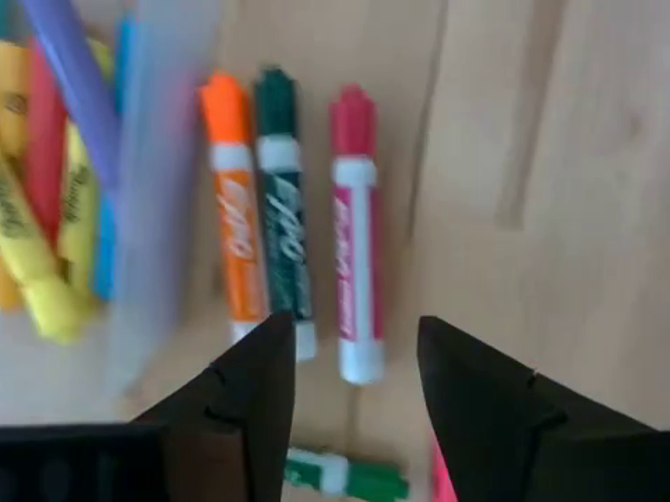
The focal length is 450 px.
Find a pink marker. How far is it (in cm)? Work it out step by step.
Location: (352, 110)
Edge pixels: (351, 85), (363, 383)
Apparent span = √((363 − 351)² + (383 − 85)²) = 298 px
Actual span ≈ 12.1 cm
Depth = focal length × actual span ÷ apparent span = 450 × 12.1 ÷ 298 = 18.3 cm
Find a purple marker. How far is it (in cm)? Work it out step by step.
Location: (85, 92)
Edge pixels: (66, 101), (105, 84)
Apparent span = √((105 − 66)² + (101 − 84)²) = 43 px
Actual span ≈ 1.7 cm
Depth = focal length × actual span ÷ apparent span = 450 × 1.7 ÷ 43 = 17.8 cm
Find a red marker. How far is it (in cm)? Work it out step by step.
Location: (45, 117)
Edge pixels: (28, 143), (63, 145)
Apparent span = √((63 − 28)² + (145 − 143)²) = 35 px
Actual span ≈ 1.5 cm
Depth = focal length × actual span ÷ apparent span = 450 × 1.5 ÷ 35 = 19.3 cm
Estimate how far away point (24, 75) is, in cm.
19.2
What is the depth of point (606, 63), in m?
0.173
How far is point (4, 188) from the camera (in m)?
0.182
